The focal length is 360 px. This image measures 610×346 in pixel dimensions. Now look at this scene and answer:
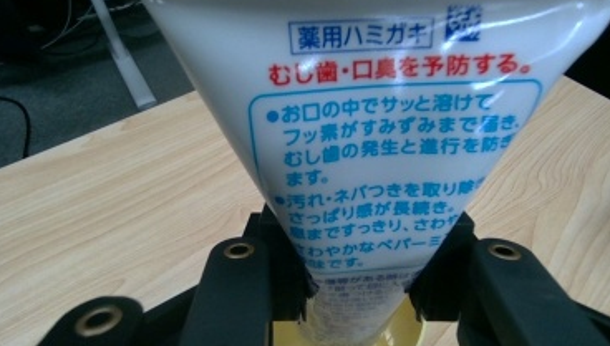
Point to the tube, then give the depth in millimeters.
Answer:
(378, 100), 49 millimeters

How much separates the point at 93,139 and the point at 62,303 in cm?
16.6

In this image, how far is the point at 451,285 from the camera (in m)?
0.081

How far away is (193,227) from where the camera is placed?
0.995ft

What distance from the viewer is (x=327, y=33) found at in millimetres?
44

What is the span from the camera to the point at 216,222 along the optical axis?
306mm

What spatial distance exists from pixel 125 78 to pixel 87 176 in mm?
1203

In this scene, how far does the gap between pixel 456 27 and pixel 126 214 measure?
0.323m

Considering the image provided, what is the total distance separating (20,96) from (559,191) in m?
1.673

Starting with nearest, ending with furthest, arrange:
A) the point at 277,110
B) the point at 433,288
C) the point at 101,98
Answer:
the point at 277,110
the point at 433,288
the point at 101,98

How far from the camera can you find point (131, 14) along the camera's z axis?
170.9 cm

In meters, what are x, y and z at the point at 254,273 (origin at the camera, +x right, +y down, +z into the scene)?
(-0.009, 0.019, 0.066)

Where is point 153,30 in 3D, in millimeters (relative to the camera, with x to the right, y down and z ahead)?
(-678, -639, 1626)

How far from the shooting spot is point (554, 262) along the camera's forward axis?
11.12 inches

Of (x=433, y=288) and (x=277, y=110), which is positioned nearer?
(x=277, y=110)

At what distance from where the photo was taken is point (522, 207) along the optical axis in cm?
31.5

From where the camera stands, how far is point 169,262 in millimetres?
284

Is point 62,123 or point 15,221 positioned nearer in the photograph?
point 15,221
